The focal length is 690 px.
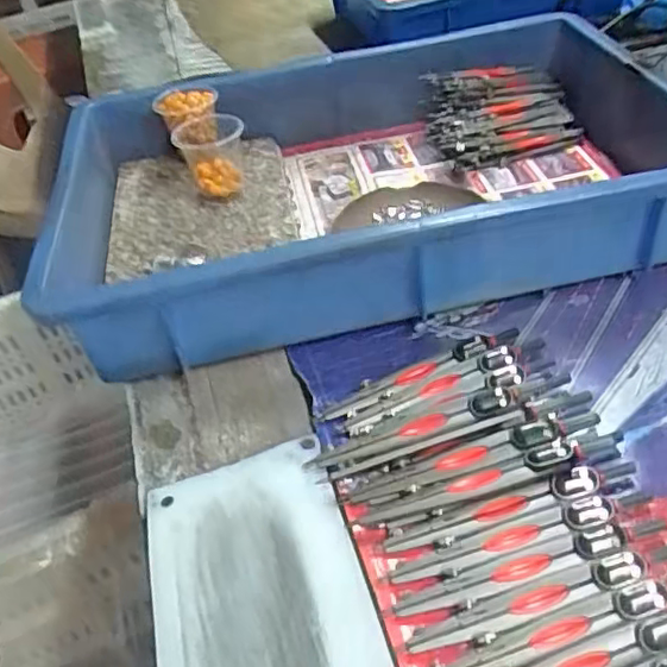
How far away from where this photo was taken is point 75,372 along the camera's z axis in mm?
840

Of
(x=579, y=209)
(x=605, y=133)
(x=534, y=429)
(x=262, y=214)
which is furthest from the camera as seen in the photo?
(x=605, y=133)

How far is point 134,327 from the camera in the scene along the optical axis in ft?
1.29

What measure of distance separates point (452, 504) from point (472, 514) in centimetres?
1.0

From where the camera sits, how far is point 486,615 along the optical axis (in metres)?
0.29

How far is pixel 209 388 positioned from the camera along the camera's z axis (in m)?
0.42

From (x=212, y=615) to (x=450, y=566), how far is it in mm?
107

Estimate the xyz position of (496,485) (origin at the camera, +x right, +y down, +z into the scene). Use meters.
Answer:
(0.078, 0.073, 0.323)

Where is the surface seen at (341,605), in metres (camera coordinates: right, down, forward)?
(0.004, 0.119, 0.300)

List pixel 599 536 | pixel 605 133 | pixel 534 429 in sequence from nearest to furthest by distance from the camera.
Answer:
pixel 599 536 < pixel 534 429 < pixel 605 133

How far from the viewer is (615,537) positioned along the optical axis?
0.30 meters

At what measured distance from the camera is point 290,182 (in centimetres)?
57.0

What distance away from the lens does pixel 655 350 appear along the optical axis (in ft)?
1.29

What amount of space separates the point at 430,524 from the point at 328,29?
2.488 ft

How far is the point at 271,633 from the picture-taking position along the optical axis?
0.29 m

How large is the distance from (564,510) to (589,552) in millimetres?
22

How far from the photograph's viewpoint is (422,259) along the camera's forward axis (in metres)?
0.40

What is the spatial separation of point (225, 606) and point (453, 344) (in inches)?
7.84

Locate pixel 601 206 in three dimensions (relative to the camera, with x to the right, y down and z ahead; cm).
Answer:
(15.5, -7.4, 39.1)

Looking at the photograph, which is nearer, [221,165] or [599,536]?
[599,536]

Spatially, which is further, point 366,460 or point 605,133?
point 605,133

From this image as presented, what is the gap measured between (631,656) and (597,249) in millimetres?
242

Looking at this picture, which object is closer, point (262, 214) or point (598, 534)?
point (598, 534)
